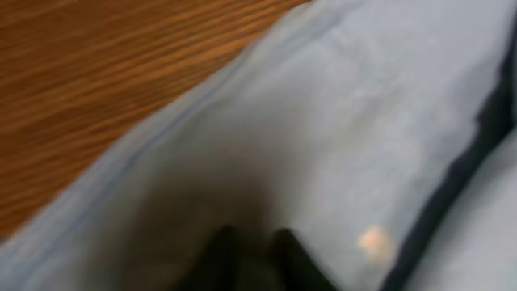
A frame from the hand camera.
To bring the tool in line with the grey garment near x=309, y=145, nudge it right.
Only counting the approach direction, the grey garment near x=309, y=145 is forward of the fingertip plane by 2 centimetres.
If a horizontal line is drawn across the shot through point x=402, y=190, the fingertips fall below it.
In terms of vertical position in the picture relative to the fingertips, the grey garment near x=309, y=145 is further up.
